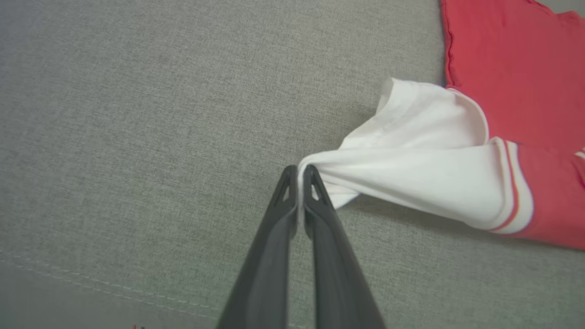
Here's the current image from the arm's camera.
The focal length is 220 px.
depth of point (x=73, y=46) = 15.9 cm
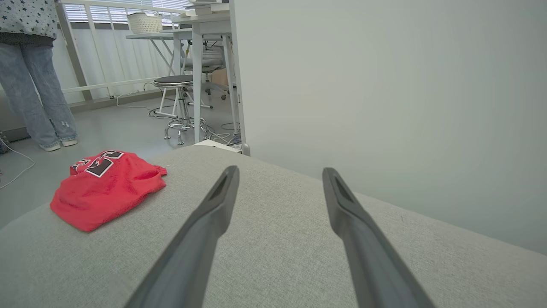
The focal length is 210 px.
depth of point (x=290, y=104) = 70.0 cm
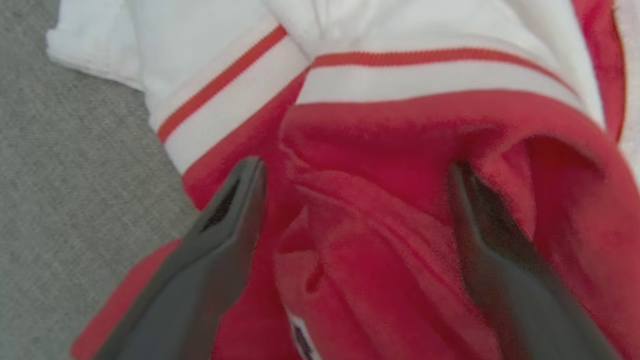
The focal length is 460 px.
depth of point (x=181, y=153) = 12.2 cm
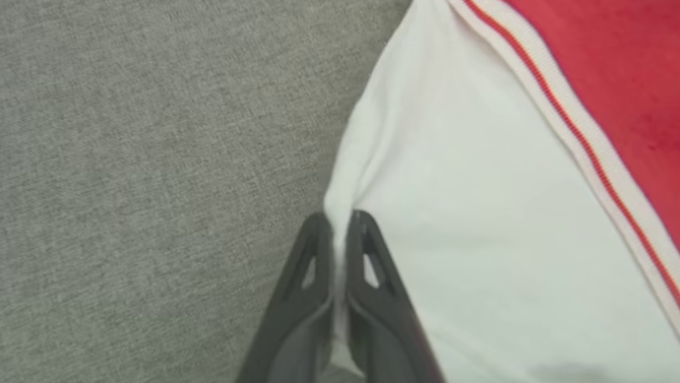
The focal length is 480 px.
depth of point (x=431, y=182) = 14.7 cm
